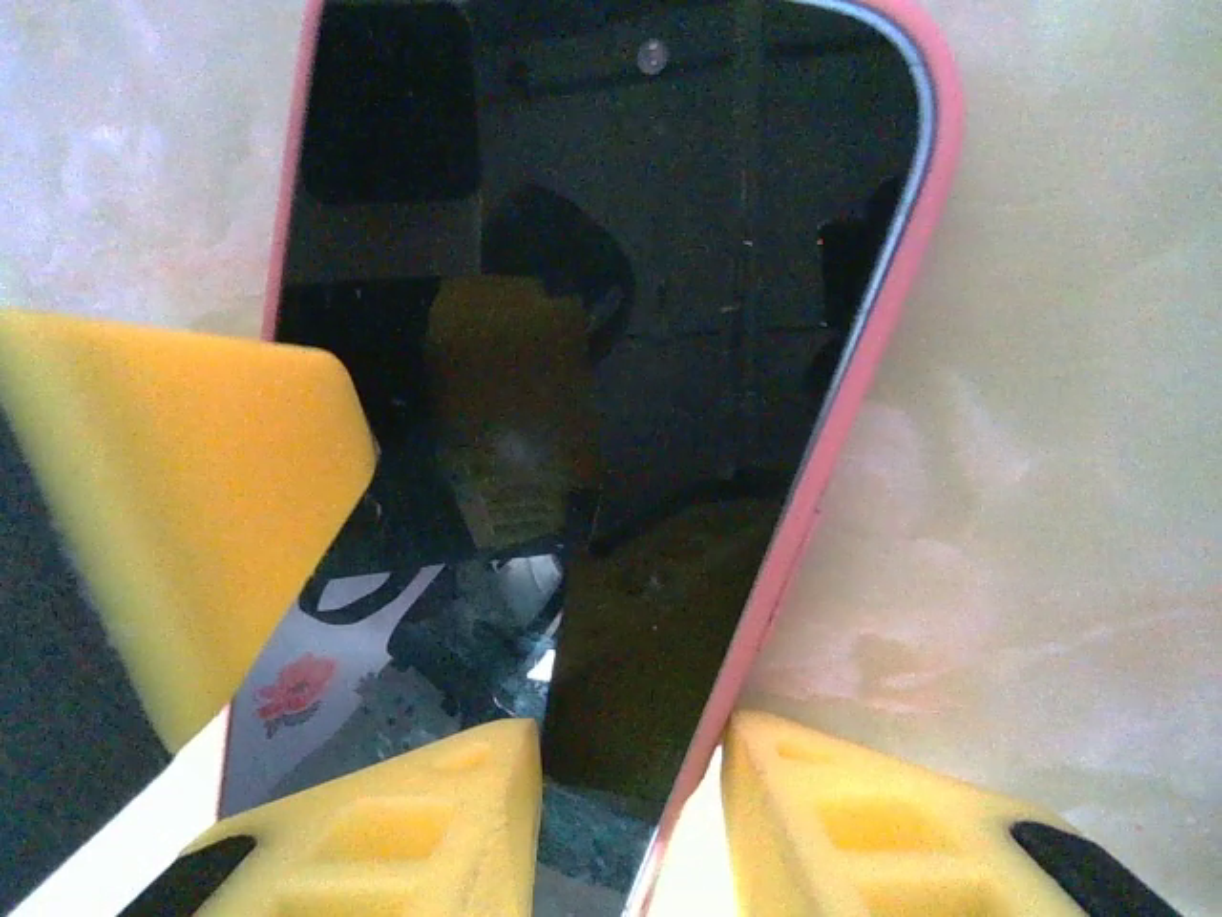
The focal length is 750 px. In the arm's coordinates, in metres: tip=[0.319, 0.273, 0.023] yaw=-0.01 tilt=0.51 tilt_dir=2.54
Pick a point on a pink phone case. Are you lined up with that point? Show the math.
Pink phone case: at (791, 526)
Where the gripper would land: (630, 751)
Offset right in the picture ≈ 0.020 m
Offset up in the picture ≈ 0.030 m
Picture right, in the arm's axes = (cos(yaw), sin(yaw)) = (cos(-0.01), sin(-0.01)) = (1.000, -0.010)
Picture up, in the arm's axes = (-sin(yaw), cos(yaw)) = (0.010, 1.000)
Move = offset right × picture right + offset up × picture up = 0.020 × (1.000, -0.010) + 0.030 × (0.010, 1.000) = (0.020, 0.030) m
Goal = tip + move = (0.319, 0.273) + (0.020, 0.030) = (0.339, 0.303) m
Length of the move = √(0.020² + 0.030²) = 0.036 m
Lined up (within 0.02 m)? 0.036 ≥ 0.02, so no
